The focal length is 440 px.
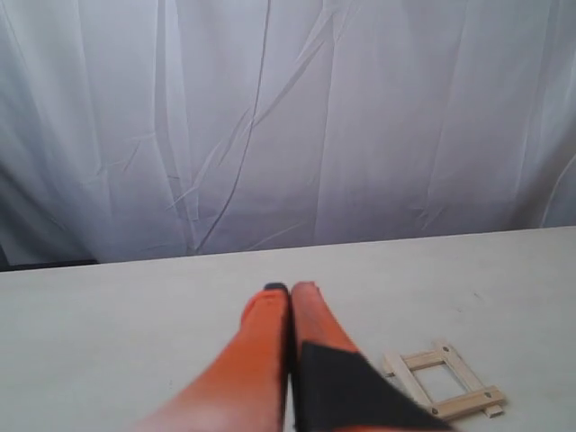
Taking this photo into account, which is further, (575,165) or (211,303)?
(575,165)

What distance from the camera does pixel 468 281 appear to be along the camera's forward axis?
0.74 meters

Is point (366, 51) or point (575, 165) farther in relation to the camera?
point (575, 165)

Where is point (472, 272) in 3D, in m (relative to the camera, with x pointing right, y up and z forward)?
(0.320, -0.131, 0.767)

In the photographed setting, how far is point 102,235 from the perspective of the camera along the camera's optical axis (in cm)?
84.9

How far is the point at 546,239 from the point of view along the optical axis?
90.3cm

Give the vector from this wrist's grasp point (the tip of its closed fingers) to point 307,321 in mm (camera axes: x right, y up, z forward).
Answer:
(3, 5, -26)

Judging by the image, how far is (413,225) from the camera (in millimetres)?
996

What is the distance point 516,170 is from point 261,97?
0.61 m

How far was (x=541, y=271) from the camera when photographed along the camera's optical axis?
2.584 feet

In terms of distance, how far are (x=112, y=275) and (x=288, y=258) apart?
279 mm

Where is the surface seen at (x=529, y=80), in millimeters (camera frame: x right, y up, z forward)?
(482, 229, 888)

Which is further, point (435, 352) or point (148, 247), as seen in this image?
point (148, 247)

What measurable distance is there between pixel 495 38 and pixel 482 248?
1.283 feet

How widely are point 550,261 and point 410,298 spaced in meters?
0.33

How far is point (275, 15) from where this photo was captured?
27.99 inches

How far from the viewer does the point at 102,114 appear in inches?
28.88

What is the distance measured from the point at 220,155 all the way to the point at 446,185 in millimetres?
496

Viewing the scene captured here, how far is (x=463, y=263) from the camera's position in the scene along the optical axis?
2.593ft

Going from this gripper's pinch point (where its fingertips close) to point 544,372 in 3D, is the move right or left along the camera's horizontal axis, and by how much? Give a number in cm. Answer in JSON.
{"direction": "right", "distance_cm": 32.1}

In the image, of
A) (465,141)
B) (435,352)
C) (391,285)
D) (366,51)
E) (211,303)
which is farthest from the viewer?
(465,141)

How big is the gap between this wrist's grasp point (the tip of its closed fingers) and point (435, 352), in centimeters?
51.5

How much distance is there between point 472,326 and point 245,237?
461 millimetres

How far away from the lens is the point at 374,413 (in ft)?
0.21

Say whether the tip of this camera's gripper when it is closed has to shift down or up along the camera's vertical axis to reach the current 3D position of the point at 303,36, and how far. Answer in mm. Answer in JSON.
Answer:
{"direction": "up", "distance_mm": 296}

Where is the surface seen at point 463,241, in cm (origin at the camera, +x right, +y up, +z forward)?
(34.3, -8.9, 86.7)

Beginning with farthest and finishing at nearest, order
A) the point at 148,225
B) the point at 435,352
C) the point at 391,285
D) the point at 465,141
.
the point at 465,141 > the point at 148,225 > the point at 391,285 > the point at 435,352
